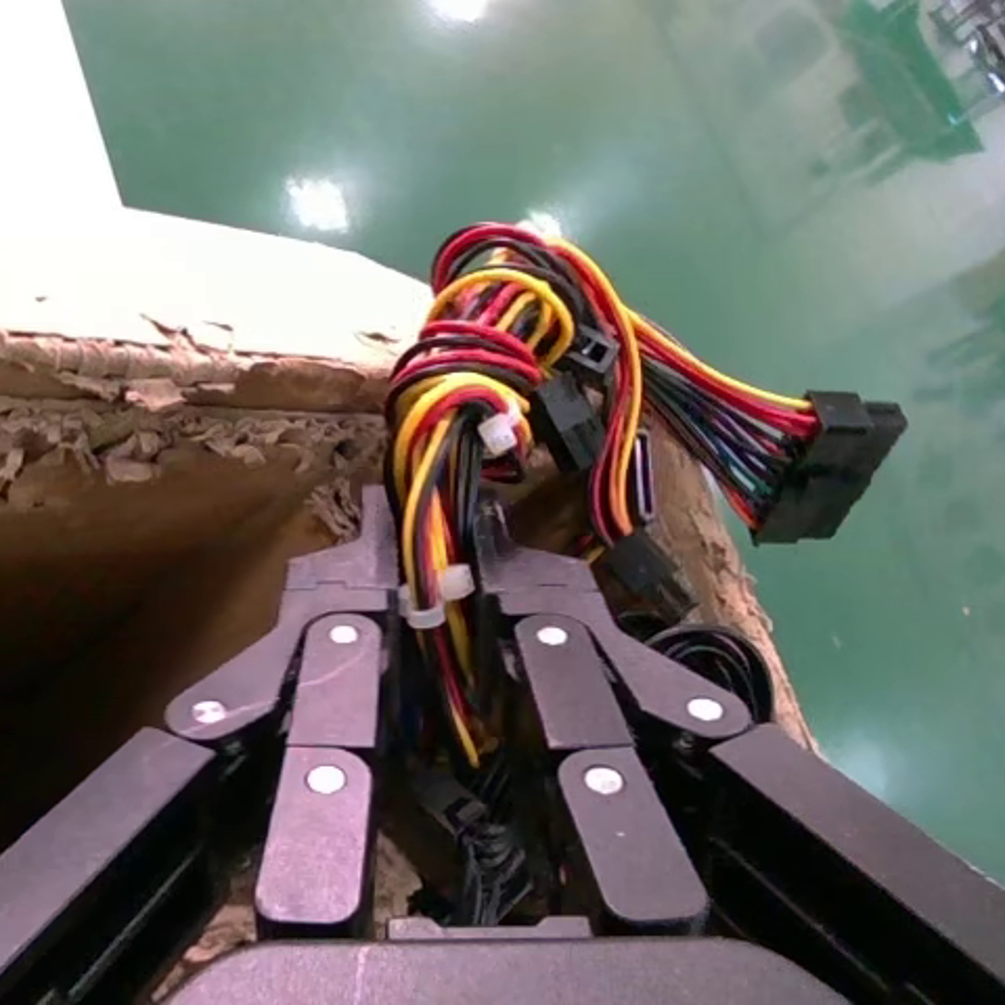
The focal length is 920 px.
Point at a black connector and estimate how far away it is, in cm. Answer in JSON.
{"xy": [828, 480], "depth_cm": 18.0}
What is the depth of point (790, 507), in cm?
18.4
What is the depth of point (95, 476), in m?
0.162
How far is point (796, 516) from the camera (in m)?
0.186
